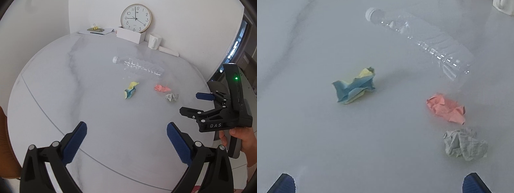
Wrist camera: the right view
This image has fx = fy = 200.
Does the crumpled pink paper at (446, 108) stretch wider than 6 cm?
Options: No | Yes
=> No
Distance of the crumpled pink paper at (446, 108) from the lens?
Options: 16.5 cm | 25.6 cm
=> 25.6 cm
